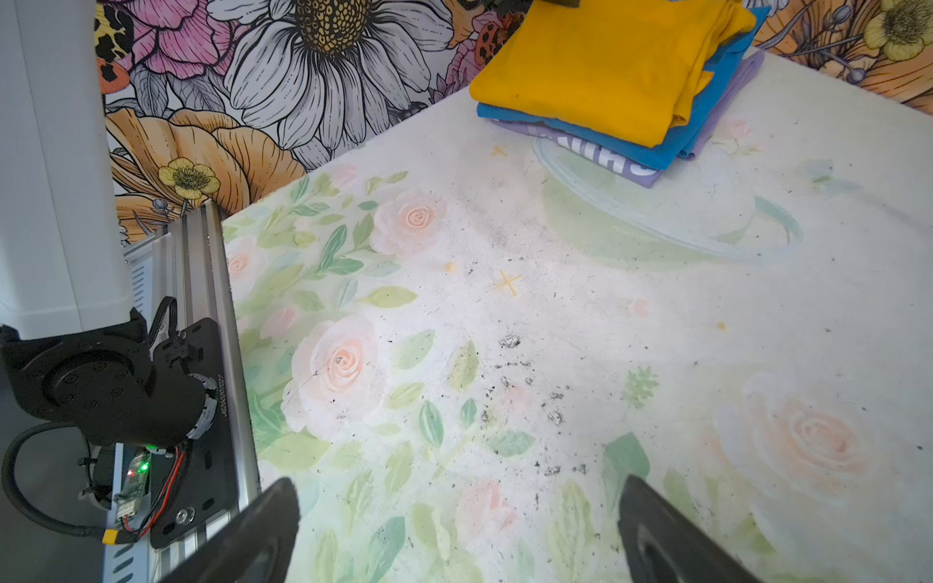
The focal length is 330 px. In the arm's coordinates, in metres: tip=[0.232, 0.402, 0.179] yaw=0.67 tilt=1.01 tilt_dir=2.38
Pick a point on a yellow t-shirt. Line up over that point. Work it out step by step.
Yellow t-shirt: at (600, 65)
Going straight down, the gripper lands at: (502, 502)
Error right in the image ≈ 0.133 m
Error up in the image ≈ 0.367 m
Image right, in the arm's axes = (cos(yaw), sin(yaw)) = (cos(0.67), sin(0.67)) = (0.784, 0.621)
Image up, in the arm's axes = (-sin(yaw), cos(yaw)) = (-0.621, 0.784)
Move = error right × image right + error up × image up = 0.133 × (0.784, 0.621) + 0.367 × (-0.621, 0.784) = (-0.124, 0.370) m
New position = tip + move = (0.232, 0.402) + (-0.124, 0.370) = (0.108, 0.772) m
Distance to move = √((-0.124)² + 0.370²) = 0.390 m
Lined up before moving (within 0.02 m)? 0.390 ≥ 0.02, so no
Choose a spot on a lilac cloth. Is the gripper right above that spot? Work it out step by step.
Lilac cloth: at (643, 175)
Going straight down, the gripper lands at: (502, 502)
Error right in the image ≈ 0.166 m
Error up in the image ≈ 0.275 m
Image right, in the arm's axes = (cos(yaw), sin(yaw)) = (cos(0.67), sin(0.67)) = (0.784, 0.621)
Image up, in the arm's axes = (-sin(yaw), cos(yaw)) = (-0.621, 0.784)
Move = error right × image right + error up × image up = 0.166 × (0.784, 0.621) + 0.275 × (-0.621, 0.784) = (-0.041, 0.319) m
New position = tip + move = (0.232, 0.402) + (-0.041, 0.319) = (0.191, 0.721) m
Distance to move = √((-0.041)² + 0.319²) = 0.322 m
Lined up (within 0.02 m)? 0.322 ≥ 0.02, so no
